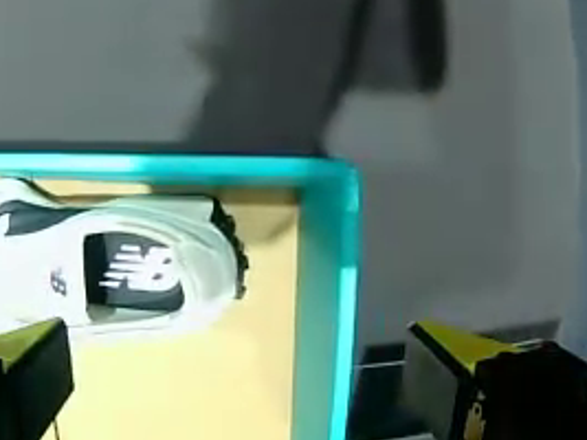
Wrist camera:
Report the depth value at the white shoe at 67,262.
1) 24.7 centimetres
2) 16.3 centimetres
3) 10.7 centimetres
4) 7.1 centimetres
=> 1
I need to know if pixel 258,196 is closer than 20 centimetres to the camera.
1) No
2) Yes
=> 1
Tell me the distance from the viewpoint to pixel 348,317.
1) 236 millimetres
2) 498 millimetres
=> 1
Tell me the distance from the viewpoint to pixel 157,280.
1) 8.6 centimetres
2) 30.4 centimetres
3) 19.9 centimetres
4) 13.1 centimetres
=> 2
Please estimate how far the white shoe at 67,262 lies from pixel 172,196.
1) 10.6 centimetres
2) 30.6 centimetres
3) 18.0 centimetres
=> 1
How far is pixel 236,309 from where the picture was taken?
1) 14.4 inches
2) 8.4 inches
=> 1
